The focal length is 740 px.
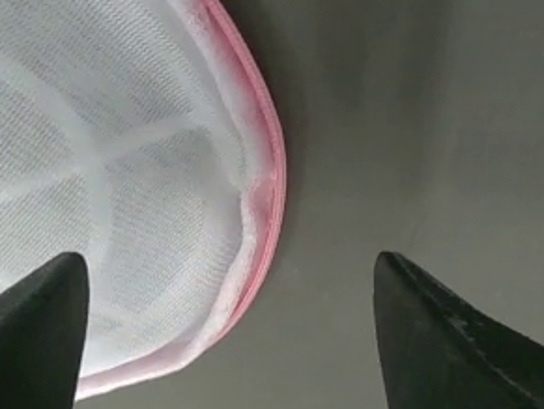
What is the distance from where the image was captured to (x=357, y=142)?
165 mm

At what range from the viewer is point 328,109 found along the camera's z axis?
160 mm

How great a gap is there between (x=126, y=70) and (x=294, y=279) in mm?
77

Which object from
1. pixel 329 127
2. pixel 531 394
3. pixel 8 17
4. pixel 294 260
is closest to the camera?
pixel 531 394

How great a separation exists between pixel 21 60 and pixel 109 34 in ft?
0.060

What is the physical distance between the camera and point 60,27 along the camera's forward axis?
135 mm

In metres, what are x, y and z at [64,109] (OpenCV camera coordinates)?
(-0.042, -0.019, 0.145)

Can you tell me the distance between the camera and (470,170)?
0.543ft

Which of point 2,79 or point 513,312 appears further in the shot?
point 513,312

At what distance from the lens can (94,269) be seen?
0.171 meters

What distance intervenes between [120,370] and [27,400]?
0.095m

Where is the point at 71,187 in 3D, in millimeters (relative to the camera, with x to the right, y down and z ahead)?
(-43, -4, 157)

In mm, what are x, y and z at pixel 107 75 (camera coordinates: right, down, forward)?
(-32, -25, 141)

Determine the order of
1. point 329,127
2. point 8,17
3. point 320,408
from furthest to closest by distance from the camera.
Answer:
point 320,408
point 329,127
point 8,17

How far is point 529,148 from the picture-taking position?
0.160m

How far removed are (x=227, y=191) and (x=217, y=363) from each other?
0.242ft

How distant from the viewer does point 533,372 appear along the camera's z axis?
8.9cm

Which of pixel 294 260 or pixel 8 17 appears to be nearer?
pixel 8 17

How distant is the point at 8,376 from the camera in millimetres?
97

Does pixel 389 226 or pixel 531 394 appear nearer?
pixel 531 394

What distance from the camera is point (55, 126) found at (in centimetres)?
14.7

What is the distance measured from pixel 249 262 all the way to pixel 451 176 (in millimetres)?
51
